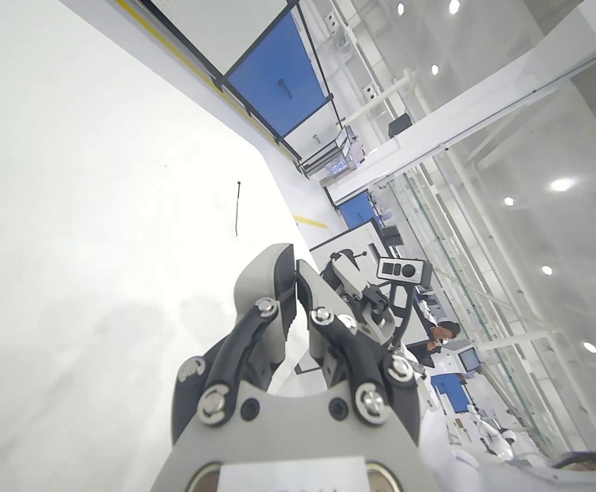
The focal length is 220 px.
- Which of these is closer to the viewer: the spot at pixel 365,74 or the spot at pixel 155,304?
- the spot at pixel 155,304
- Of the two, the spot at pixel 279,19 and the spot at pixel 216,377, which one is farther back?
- the spot at pixel 279,19
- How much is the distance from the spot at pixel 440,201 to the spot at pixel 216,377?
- about 5.51 meters
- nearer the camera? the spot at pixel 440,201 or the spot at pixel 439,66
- the spot at pixel 439,66
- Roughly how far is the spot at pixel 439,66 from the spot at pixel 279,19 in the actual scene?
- about 3.21 meters
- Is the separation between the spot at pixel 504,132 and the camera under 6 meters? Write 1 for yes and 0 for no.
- 1
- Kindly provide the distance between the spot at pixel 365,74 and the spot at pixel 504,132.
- about 2.54 meters
